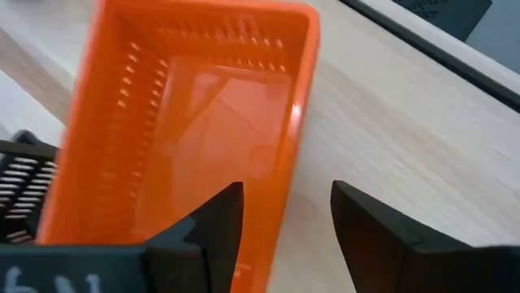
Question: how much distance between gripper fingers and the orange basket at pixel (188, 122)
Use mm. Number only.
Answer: 97

